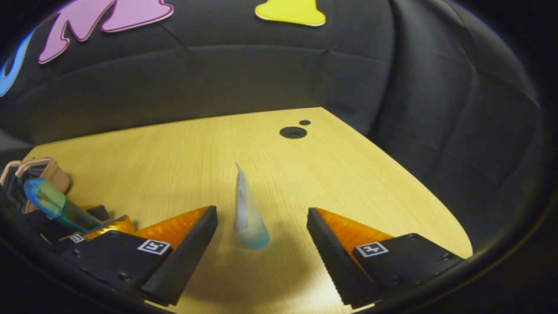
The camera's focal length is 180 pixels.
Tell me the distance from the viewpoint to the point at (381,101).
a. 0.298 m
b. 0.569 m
b. 0.569 m
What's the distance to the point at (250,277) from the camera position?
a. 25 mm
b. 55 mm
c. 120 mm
c. 120 mm
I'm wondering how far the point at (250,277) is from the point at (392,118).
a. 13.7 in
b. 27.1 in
b. 27.1 in
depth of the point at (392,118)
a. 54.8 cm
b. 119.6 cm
a. 54.8 cm
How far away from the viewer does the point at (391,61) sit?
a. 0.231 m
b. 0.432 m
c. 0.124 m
b. 0.432 m
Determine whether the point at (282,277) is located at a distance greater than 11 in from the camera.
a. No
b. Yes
a. No
